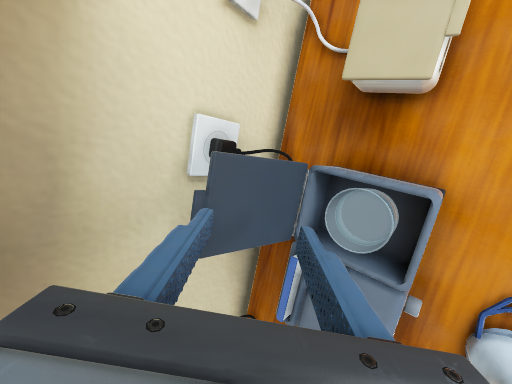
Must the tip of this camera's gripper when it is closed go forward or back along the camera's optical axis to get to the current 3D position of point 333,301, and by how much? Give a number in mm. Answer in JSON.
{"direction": "back", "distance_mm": 94}

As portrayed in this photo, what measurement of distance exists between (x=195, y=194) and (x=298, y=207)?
6.32 inches

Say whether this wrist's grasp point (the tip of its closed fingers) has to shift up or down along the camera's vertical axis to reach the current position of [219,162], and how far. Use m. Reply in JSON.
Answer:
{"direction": "up", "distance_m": 0.062}

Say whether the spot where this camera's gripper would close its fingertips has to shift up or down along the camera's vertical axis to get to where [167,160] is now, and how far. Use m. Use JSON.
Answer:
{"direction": "up", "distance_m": 0.073}

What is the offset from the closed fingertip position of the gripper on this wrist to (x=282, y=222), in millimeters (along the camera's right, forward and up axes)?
(36, 116, -8)

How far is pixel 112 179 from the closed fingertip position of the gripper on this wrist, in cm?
17.3

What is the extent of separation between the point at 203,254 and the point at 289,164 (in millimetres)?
147

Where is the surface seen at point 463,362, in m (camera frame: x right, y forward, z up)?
(0.062, 0.071, -0.051)

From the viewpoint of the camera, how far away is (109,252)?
11.07 inches

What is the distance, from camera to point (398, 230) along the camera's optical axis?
32.0 cm

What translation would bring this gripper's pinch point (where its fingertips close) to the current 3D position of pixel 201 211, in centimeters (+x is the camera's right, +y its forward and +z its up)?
(-4.3, -1.6, 1.8)

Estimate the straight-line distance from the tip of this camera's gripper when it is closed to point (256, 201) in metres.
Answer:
0.08

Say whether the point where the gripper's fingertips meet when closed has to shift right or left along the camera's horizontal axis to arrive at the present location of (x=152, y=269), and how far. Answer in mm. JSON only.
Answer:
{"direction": "left", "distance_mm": 45}

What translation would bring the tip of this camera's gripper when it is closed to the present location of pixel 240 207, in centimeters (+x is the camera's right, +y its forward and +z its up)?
(-1.7, 6.0, 1.6)

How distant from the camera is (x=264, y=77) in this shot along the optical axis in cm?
39.8

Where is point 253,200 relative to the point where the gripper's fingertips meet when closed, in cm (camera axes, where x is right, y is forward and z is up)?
(-0.2, 7.0, 2.3)

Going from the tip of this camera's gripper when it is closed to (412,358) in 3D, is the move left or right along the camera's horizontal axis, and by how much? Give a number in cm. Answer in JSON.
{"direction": "right", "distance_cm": 4.6}

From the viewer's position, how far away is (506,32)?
10.47 inches

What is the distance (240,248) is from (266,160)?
0.11 m

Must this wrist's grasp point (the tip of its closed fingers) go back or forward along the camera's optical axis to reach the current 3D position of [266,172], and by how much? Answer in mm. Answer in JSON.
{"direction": "forward", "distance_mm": 71}
